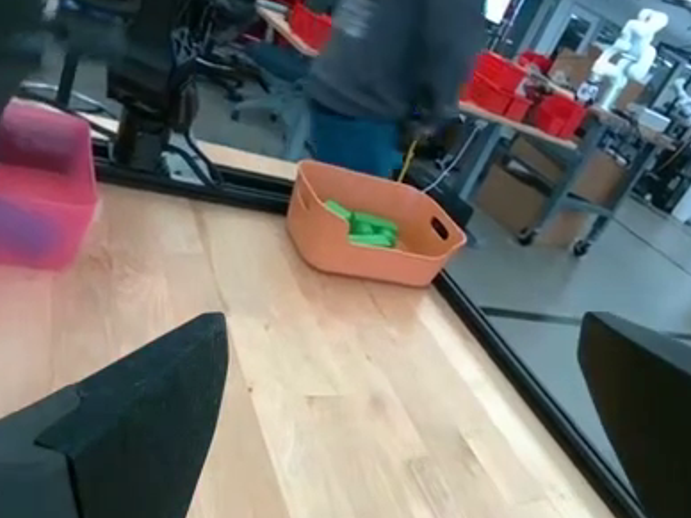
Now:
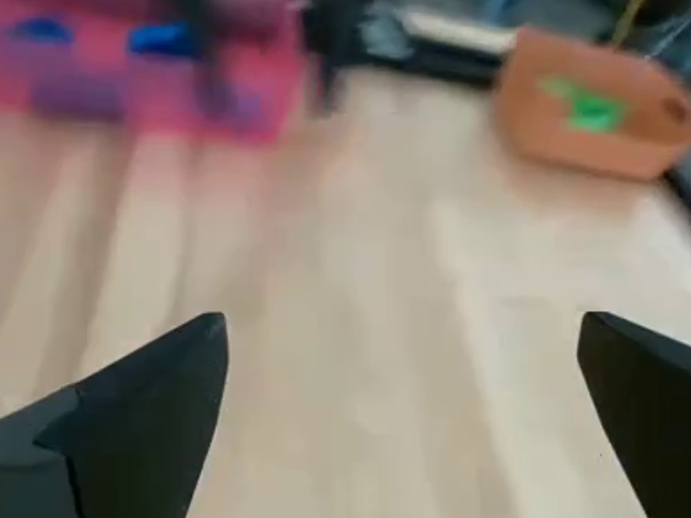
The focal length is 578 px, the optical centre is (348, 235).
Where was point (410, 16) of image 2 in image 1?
[212, 148]
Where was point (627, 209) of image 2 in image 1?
[406, 313]
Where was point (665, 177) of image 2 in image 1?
[434, 283]
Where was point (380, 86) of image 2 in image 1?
[181, 210]
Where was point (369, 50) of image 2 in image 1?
[172, 177]
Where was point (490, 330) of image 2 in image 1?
[287, 428]
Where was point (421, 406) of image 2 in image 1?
[219, 510]
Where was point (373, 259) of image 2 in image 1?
hidden
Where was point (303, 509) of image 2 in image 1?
out of view
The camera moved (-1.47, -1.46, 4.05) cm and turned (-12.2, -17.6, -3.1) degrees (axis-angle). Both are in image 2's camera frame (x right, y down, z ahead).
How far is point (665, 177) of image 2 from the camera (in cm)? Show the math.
Same point in image 1: (434, 283)
Lens distortion: small
With the camera's turn undone = (434, 283) rotated by (12.2, 17.6, 3.1) degrees = (633, 167)
Disparity in x = 633 - 665 = -32 px
Pixels from centre = 633 - 348 = 285 px
Depth = (focal length * move right - pixels from centre * move ahead) / disparity = (578 * (-1.47) - 285 * 4.05) / (-32) = (-849.66 - 1154.25) / (-32) = -2003.91 / (-32) = 62.6 cm
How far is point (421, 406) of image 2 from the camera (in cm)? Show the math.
Same point in image 1: (219, 510)
Lens distortion: small
With the camera's turn undone = (219, 510) rotated by (12.2, 17.6, 3.1) degrees = (392, 364)
Disparity in y = 364 - 406 = -42 px
Pixels from centre = 364 - 235 = 129 px
Depth = (focal length * move down - pixels from centre * move ahead) / disparity = (578 * (-1.46) - 129 * 4.05) / (-42) = (-843.88 - 522.45) / (-42) = -1366.33 / (-42) = 32.5 cm
